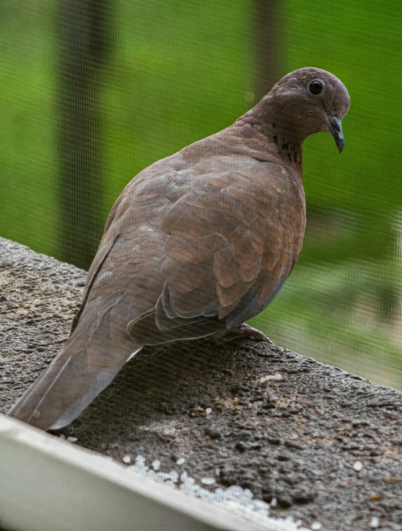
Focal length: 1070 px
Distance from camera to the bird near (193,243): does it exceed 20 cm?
yep
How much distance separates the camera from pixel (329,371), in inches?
approximately 22.1 in
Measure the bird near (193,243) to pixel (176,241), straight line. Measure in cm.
approximately 0.8 cm
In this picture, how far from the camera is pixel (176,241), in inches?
approximately 20.9 in
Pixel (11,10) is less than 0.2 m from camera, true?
nope
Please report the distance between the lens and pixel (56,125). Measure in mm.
approximately 564 mm
